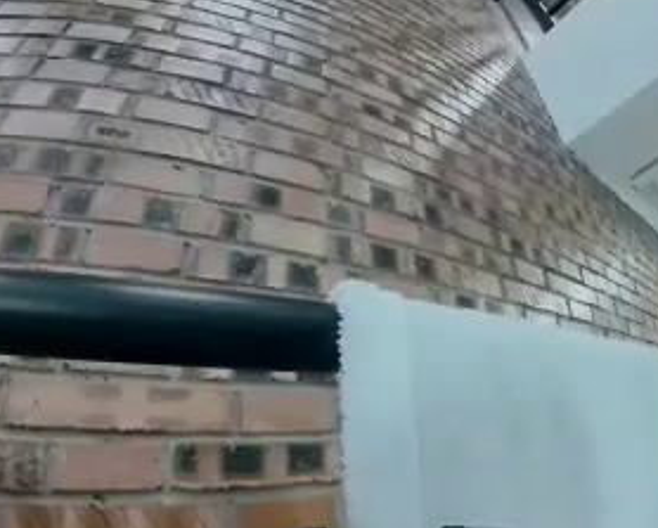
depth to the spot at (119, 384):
34.3cm
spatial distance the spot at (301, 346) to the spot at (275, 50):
76.2cm
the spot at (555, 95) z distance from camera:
131.8cm
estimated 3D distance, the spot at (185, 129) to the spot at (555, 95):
146.6cm
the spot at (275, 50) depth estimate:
71.2cm
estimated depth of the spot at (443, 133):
82.3cm
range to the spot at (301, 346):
11.1cm
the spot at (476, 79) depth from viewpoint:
110.1cm
